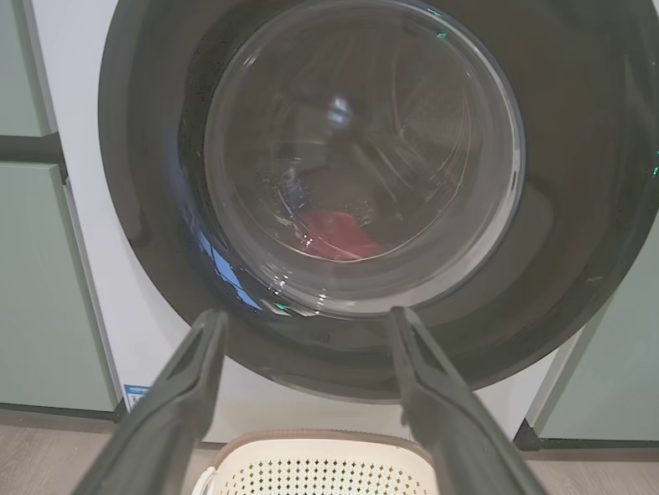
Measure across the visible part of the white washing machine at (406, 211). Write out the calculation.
Actual size ≈ 54.8 cm
Edge pixels: (75, 211), (654, 211)
Apparent size = 654 - 75 = 579 px
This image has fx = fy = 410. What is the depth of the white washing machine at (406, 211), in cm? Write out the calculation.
Depth = focal length × actual size / apparent size = 410 × 54.8 / 579 = 38.8 cm
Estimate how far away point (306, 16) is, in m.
0.356
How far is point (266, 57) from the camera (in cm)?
37.8
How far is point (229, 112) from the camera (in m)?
0.406
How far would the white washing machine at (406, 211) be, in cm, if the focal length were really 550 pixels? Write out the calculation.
Depth = focal length × actual size / apparent size = 550 × 54.8 / 579 = 52.1 cm
